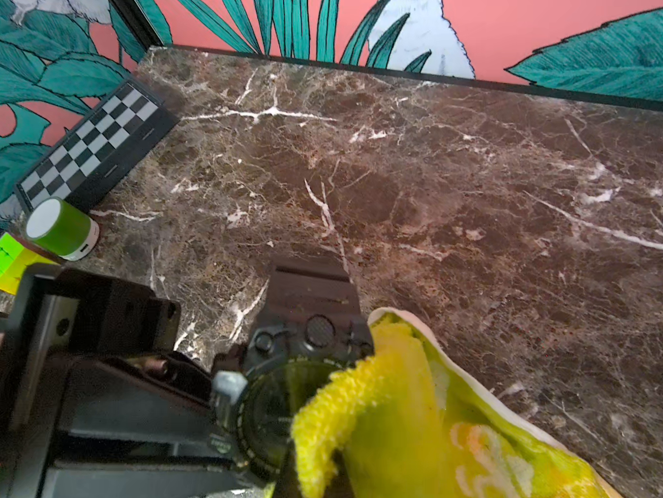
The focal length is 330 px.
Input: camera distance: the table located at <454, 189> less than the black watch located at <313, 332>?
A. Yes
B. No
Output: B
